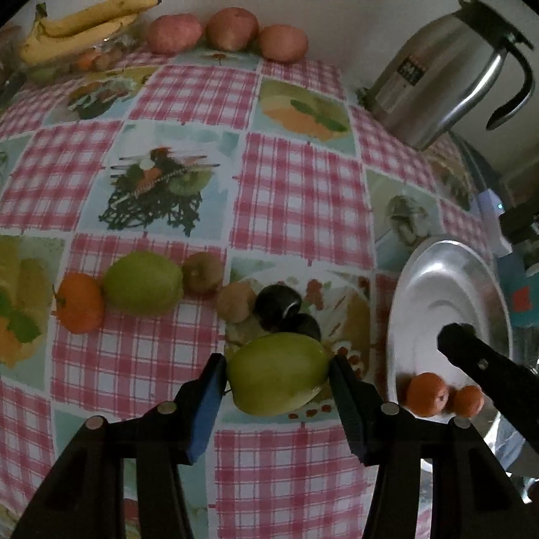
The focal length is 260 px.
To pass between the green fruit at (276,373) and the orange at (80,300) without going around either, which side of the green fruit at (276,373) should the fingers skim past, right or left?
left
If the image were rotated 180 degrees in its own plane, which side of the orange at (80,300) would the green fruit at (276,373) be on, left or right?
left
